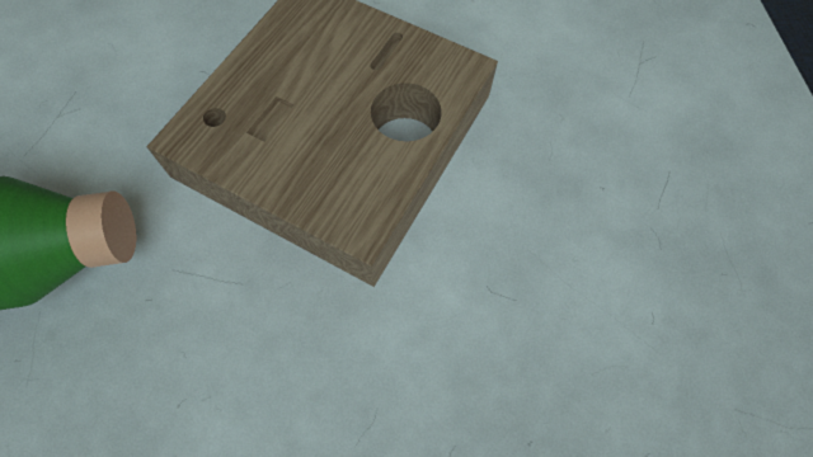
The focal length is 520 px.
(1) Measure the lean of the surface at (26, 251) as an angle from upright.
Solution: 42°.
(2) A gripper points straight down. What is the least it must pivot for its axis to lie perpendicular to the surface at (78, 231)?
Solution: 26°.
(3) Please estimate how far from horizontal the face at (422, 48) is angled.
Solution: 0°.
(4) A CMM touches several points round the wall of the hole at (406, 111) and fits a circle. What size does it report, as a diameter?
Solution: 3.3 cm.
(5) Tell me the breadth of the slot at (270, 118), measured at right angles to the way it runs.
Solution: 1.0 cm.
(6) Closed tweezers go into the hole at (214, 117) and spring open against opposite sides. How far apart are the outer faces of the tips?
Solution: 1.0 cm.
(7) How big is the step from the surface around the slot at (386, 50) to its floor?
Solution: 0.6 cm.
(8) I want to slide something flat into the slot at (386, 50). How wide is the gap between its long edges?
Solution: 0.5 cm.
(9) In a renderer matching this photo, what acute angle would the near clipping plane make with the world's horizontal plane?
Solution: 24°.
